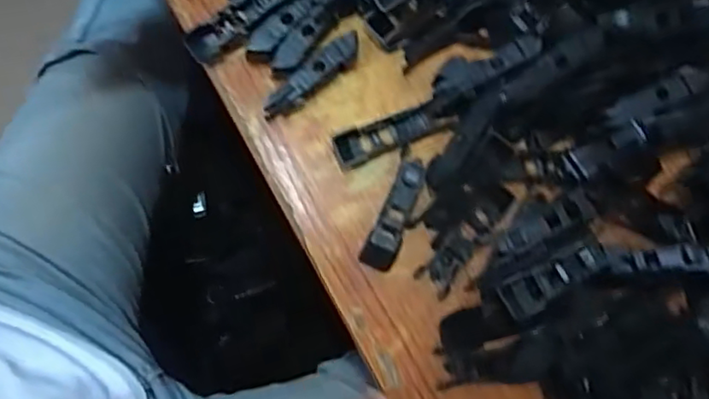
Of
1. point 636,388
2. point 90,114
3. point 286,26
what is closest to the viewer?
point 636,388

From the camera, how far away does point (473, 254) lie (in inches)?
13.54

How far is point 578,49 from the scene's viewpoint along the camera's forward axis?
1.037 feet

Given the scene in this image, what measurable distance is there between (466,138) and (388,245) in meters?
0.071

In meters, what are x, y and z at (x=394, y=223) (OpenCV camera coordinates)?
(0.021, 0.012, 0.332)

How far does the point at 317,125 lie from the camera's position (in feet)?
1.143

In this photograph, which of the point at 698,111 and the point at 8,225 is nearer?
the point at 698,111

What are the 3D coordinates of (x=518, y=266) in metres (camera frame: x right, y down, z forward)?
(0.084, 0.033, 0.321)

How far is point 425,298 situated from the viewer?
340 mm

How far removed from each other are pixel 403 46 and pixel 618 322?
18.6cm

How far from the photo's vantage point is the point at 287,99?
33.4 cm

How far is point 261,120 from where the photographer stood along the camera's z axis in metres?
0.345

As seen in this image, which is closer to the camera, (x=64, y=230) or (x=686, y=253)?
(x=686, y=253)

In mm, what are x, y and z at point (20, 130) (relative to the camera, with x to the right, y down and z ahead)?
(-256, -54, 463)

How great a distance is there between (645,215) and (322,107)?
19.2cm

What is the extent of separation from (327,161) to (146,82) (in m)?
0.249

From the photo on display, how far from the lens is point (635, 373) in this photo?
306 millimetres

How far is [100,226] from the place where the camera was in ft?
1.498

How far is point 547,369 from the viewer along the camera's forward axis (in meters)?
0.309

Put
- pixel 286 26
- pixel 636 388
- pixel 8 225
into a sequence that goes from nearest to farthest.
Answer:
pixel 636 388 → pixel 286 26 → pixel 8 225

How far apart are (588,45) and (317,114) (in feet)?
0.488

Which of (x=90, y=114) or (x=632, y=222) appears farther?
(x=90, y=114)

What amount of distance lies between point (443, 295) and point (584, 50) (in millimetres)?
147
